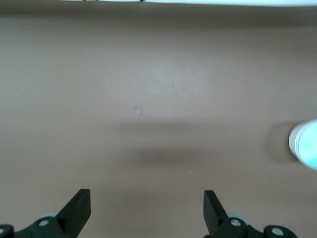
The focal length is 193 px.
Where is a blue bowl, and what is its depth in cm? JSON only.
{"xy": [306, 144], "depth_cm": 47.0}
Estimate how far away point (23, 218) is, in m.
0.574
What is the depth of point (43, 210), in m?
0.569
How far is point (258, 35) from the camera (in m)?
0.486
